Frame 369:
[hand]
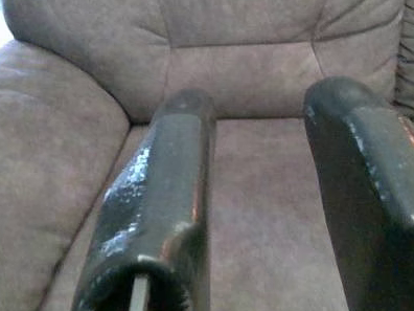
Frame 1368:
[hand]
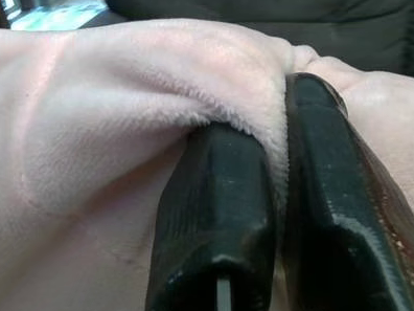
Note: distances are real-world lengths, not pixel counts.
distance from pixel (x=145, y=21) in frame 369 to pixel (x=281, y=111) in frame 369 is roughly 26.1 cm
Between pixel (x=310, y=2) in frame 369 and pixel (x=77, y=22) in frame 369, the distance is 36.6 cm.
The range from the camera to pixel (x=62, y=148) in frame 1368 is 8.2 cm.
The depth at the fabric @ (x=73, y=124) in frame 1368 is 8.0 cm.
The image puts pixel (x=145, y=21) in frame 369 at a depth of 64.9 cm.
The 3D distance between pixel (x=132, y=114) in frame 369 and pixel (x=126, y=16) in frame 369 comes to 16.3 cm.
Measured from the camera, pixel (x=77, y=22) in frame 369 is 65.0 cm away.
